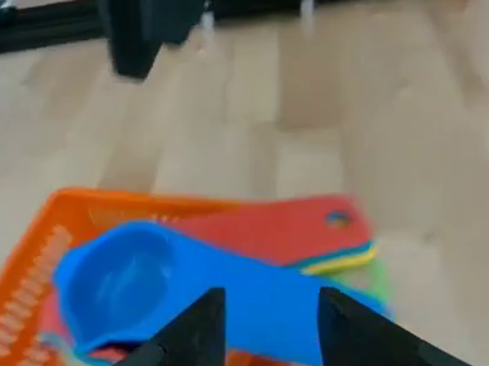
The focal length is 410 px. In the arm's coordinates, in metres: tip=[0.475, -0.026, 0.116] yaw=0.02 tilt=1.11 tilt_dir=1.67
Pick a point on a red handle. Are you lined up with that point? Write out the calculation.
Red handle: at (292, 227)
Going straight down, the gripper lands at: (279, 357)
Gap right in the picture ≈ 0.009 m
Gap up in the picture ≈ 0.056 m
Picture right, in the arm's axes = (cos(yaw), sin(yaw)) = (cos(0.02), sin(0.02)) = (1.000, 0.020)
Picture up, in the arm's axes = (-sin(yaw), cos(yaw)) = (-0.020, 1.000)
Move = gap right × picture right + gap up × picture up = 0.009 × (1.000, 0.020) + 0.056 × (-0.020, 1.000) = (0.008, 0.056) m
Target = tip + move = (0.475, -0.026) + (0.008, 0.056) = (0.483, 0.030) m
Distance to move = √(0.008² + 0.056²) = 0.057 m
Lined up (within 0.02 m)? 0.057 ≥ 0.02, so no
